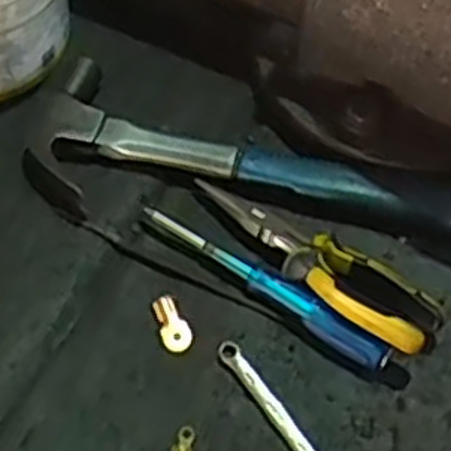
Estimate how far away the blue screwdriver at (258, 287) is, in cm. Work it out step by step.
Edges: (148, 206), (387, 367)
Actual size parallel to the image plane: about 19.3 cm
Size in the image = sqrt((387 - 148)^2 + (367 - 206)^2) = 288 px
Focal length: about 880 px
Depth = focal length * actual size / size in the image = 880 * 19.3 / 288 = 59.0 cm
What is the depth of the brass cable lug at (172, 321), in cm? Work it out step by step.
Edges: (160, 296), (183, 353)
Actual size parallel to the image plane: about 4.1 cm
Size in the image = sqrt((183 - 160)^2 + (353 - 296)^2) = 61 px
Depth = focal length * actual size / size in the image = 880 * 4.1 / 61 = 59.1 cm
